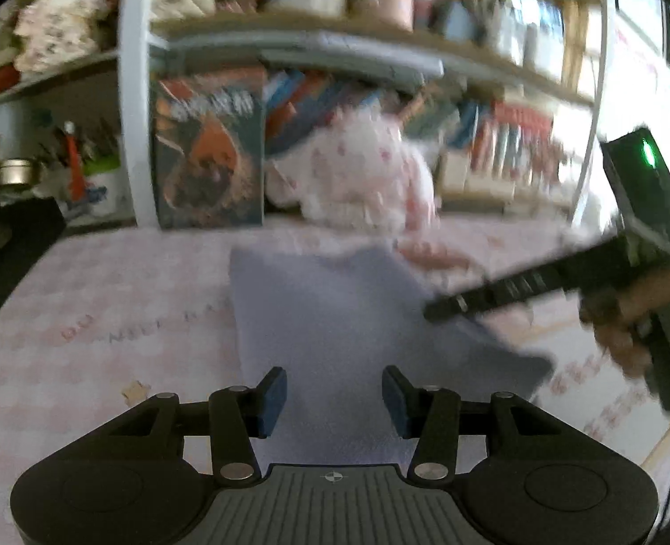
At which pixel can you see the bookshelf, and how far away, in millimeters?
[378, 62], 441 millimeters

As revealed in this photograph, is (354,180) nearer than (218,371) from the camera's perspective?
No

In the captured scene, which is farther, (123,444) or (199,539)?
(123,444)

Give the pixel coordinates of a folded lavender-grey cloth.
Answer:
(334, 324)

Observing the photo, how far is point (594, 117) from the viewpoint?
1.749 ft

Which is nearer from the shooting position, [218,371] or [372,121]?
[218,371]

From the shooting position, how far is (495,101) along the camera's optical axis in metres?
0.586

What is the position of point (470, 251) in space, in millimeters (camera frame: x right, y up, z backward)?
(204, 34, -470)

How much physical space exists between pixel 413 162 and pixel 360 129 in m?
0.091

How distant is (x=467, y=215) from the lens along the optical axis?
602 millimetres

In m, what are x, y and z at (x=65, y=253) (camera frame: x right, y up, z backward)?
(-0.415, 0.037, -0.386)

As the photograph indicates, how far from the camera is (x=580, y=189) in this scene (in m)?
0.625

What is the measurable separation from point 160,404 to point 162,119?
45.8cm

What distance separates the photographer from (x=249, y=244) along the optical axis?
0.429 metres

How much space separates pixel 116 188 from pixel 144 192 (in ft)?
0.337

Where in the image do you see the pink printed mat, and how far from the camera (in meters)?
[112,308], 0.296 meters

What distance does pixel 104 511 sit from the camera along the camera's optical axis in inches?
1.45

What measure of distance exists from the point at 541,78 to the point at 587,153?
0.233 m

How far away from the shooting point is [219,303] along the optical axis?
31.9 centimetres

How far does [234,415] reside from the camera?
80 millimetres
